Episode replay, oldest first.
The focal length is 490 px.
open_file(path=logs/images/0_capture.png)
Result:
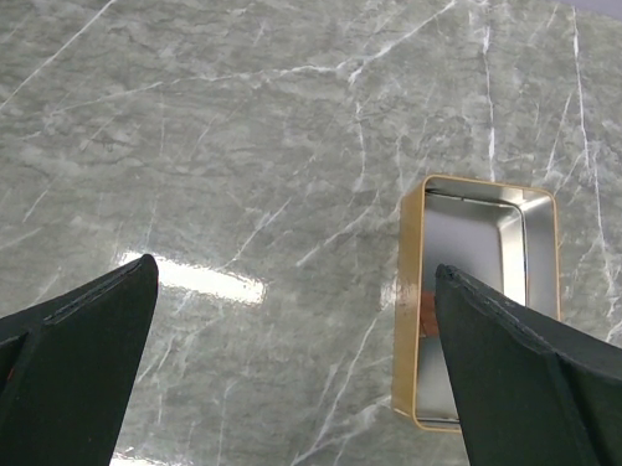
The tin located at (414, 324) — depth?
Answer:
37.5cm
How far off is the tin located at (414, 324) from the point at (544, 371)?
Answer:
30.2cm
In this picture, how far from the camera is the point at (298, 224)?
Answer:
40.9cm
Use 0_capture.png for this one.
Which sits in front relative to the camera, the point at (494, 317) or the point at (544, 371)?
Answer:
the point at (544, 371)
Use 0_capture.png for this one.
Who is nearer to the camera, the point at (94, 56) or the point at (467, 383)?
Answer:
the point at (467, 383)
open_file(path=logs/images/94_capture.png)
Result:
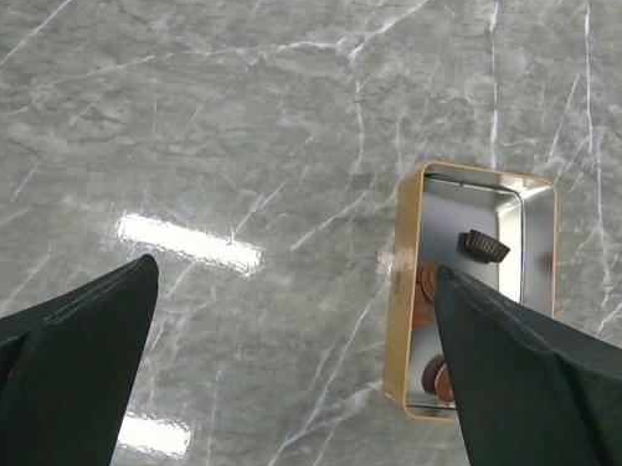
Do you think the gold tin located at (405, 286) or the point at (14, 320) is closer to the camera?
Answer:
the point at (14, 320)
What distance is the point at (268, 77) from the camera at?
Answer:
41.1cm
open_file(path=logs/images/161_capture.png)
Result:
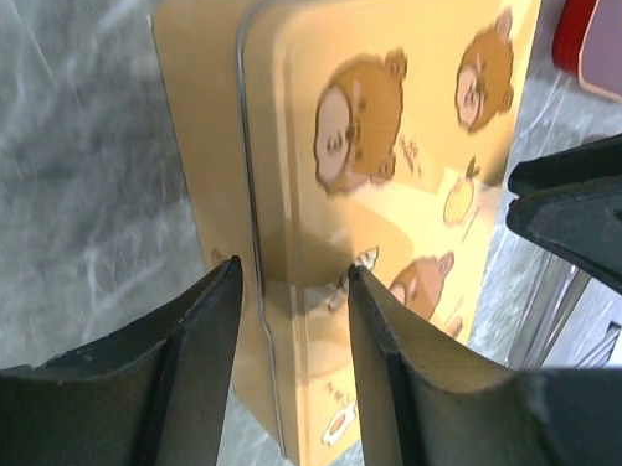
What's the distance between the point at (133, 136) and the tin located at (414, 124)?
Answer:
8.9cm
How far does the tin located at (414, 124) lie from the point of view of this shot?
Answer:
14.5cm
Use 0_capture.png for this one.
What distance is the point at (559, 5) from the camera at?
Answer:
49.6cm
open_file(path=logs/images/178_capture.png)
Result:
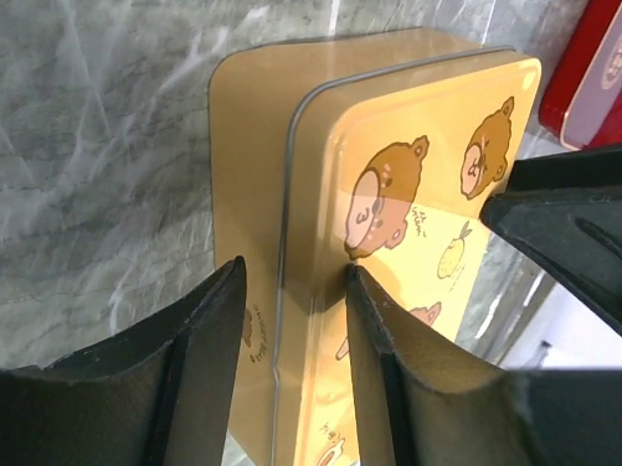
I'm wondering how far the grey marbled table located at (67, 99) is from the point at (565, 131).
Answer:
37.6cm
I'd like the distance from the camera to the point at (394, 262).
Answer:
16.6cm
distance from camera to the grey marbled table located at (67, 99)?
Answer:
12.1cm
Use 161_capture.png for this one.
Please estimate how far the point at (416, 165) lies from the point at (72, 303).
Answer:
12.3cm
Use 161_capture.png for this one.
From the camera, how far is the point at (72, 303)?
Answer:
16.4cm
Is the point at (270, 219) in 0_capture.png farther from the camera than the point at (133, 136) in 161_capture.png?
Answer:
yes
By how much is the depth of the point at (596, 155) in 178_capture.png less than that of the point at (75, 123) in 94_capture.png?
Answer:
17.0cm
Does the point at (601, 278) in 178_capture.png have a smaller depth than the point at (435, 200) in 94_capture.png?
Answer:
yes
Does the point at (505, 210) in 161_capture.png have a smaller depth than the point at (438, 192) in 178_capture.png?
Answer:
no
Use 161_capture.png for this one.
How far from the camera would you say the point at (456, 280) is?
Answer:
21.5cm
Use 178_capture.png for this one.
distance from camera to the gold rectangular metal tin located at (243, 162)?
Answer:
14.4cm
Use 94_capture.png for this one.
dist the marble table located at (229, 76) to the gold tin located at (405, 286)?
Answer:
22.7cm
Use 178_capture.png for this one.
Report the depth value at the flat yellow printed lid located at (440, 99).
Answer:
14.0cm
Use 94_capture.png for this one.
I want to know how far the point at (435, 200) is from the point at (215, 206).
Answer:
18.7cm
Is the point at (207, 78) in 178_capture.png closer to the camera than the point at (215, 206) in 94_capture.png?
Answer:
yes
